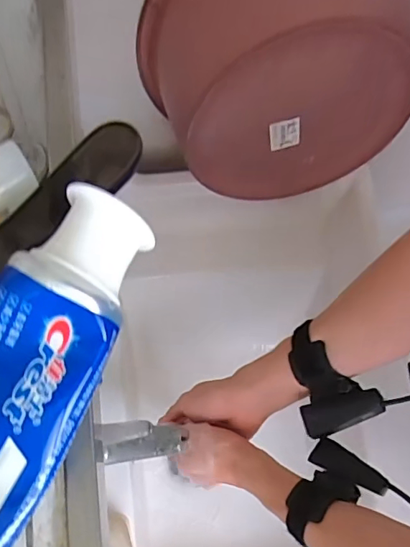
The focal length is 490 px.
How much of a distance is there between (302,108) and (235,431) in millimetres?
342

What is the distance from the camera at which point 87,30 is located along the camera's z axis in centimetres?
62.6

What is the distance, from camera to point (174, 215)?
2.291 feet

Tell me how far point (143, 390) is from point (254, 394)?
0.765 feet

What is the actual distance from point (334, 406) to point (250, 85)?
1.037ft

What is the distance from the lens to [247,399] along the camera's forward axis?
1.680 feet

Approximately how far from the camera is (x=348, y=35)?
51.5 cm

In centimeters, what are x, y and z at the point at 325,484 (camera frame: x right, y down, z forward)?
(11.2, 19.7, 44.2)

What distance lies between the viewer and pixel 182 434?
19.53 inches

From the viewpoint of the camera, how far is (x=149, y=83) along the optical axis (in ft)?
2.200

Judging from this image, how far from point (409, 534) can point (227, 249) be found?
428 millimetres

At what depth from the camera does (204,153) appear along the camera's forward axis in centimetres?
60.7

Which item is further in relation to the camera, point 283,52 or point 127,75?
point 127,75

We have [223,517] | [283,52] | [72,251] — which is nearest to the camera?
[72,251]

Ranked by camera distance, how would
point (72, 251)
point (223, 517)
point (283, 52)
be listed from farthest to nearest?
point (223, 517), point (283, 52), point (72, 251)

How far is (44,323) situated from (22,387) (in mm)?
19

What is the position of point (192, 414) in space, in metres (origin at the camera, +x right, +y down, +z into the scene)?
(-0.013, 0.158, 0.530)

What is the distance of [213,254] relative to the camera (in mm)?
698

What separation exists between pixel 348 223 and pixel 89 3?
39.7cm

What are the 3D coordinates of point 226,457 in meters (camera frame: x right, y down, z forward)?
(0.023, 0.191, 0.486)

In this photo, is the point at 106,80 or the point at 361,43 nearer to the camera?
the point at 361,43

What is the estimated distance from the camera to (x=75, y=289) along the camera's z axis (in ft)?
0.452
